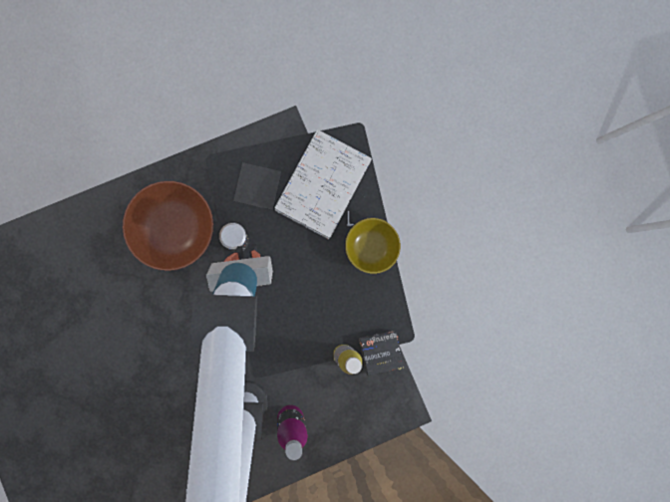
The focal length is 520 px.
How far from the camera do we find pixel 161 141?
2005 millimetres

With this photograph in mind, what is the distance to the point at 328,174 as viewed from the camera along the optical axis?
3.855 feet

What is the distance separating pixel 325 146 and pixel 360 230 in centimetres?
20.6

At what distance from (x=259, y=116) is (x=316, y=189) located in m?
1.007

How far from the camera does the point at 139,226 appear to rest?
1.128 meters

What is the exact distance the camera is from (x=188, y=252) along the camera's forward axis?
1.145m

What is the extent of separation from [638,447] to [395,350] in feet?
5.048

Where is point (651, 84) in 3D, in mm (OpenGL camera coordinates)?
(1295, 687, -2247)

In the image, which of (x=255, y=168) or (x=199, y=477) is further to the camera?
(x=255, y=168)

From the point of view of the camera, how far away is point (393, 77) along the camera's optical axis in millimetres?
2127

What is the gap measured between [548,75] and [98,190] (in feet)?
6.081

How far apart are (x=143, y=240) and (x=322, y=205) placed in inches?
16.11

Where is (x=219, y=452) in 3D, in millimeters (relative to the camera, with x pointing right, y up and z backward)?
(-123, -215, -546)

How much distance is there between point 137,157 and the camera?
6.532ft

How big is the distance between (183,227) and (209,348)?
594 mm

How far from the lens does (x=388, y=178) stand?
209.9cm

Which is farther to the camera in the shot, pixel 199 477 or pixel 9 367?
pixel 9 367

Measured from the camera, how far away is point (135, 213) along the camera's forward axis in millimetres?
1113

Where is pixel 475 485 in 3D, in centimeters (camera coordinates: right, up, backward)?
(28.0, -47.2, -107.2)

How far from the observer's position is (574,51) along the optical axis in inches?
87.38
